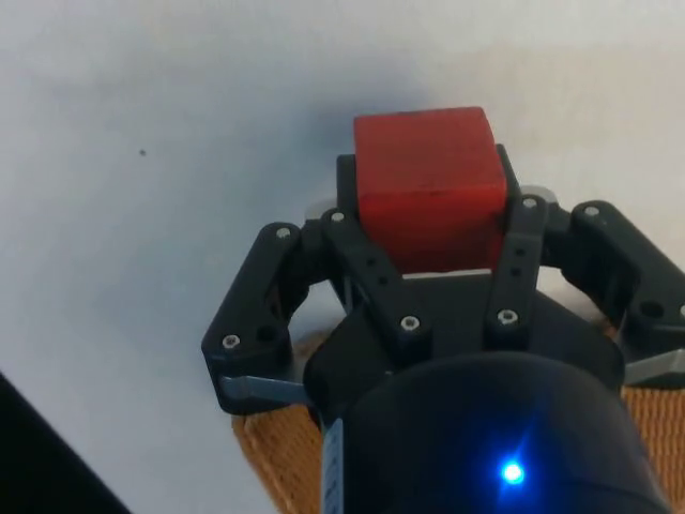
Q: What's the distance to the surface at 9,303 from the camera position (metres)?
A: 0.398 metres.
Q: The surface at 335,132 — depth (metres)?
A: 0.310 metres.
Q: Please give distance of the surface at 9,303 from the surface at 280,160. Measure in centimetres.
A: 20.2 centimetres.
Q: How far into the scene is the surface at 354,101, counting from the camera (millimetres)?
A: 299 millimetres.
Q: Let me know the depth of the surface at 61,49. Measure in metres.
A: 0.282 metres.
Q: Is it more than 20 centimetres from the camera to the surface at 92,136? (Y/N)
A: Y.
